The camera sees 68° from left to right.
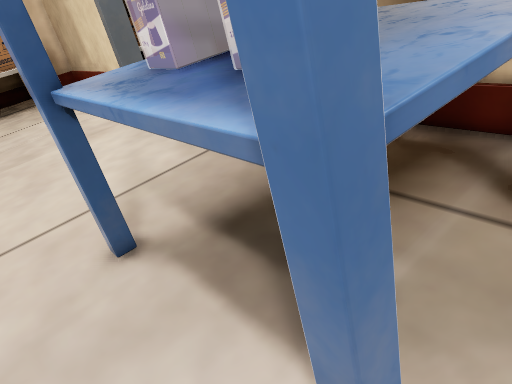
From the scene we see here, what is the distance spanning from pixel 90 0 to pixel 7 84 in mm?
1126

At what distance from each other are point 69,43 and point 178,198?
2397mm

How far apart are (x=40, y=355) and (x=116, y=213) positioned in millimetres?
239

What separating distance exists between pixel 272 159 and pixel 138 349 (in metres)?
0.42

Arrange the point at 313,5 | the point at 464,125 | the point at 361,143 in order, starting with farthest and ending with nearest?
1. the point at 464,125
2. the point at 361,143
3. the point at 313,5

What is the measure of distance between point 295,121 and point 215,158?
2.825ft

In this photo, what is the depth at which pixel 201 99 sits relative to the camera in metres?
0.30

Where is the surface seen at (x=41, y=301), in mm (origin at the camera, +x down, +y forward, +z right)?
(180, 623, -352)

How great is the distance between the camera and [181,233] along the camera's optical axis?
2.327ft

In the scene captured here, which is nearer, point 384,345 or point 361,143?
point 361,143

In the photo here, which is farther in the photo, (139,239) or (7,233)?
(7,233)

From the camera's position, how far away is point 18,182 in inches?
46.59

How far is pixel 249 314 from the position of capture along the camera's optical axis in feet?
1.63

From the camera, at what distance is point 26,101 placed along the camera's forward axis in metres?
2.74

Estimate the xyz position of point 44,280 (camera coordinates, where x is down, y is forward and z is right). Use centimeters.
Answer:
(15.7, 67.5, -37.6)

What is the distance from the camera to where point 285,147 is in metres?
0.15

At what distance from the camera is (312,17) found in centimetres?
11.9

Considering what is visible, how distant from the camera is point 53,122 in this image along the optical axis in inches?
22.18

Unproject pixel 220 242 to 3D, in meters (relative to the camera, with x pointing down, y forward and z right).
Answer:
(0.087, 0.655, -0.061)

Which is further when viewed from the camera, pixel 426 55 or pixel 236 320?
pixel 236 320

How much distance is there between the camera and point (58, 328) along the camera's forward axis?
55.7 centimetres

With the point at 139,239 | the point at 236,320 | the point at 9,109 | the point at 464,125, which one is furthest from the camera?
the point at 9,109

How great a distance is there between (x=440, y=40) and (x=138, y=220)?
25.77 inches
